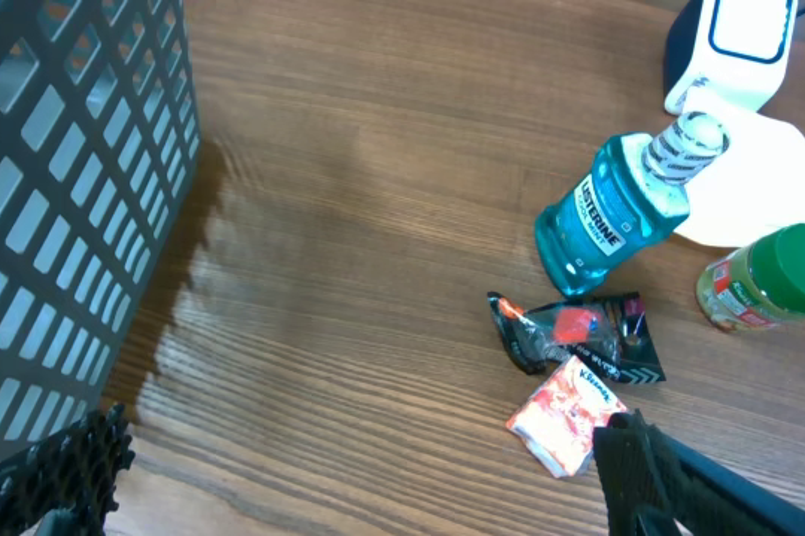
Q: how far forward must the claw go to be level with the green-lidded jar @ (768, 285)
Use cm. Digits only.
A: 24.3
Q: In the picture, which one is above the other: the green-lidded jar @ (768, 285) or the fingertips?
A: the green-lidded jar @ (768, 285)
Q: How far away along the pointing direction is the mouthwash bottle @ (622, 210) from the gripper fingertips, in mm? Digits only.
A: 232
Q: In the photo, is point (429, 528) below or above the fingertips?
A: below
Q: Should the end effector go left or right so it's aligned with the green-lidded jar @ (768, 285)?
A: right
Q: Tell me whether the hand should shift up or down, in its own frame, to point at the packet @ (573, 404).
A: down
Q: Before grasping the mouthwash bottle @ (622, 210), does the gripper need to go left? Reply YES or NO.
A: NO
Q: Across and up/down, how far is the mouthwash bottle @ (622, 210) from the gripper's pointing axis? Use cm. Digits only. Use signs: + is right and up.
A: [17.2, -3.2]
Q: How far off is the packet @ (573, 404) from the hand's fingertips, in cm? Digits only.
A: 30.0
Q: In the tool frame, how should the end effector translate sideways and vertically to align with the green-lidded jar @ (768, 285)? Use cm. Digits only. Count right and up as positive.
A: [30.2, -9.3]
